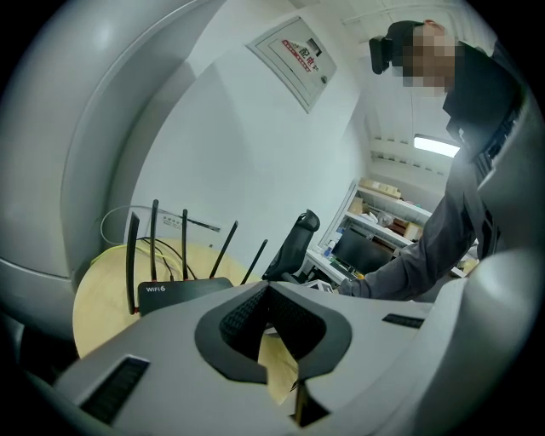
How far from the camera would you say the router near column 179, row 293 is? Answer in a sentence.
Relative to the camera, the router near column 179, row 293 sits at a depth of 22.6 cm.
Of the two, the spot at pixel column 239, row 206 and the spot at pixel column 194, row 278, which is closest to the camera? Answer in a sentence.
Depth-wise, of the spot at pixel column 239, row 206 and the spot at pixel column 194, row 278, the nearer is the spot at pixel column 194, row 278.
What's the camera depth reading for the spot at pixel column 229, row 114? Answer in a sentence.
In this image, the depth of the spot at pixel column 229, row 114 is roughly 42.8 cm.
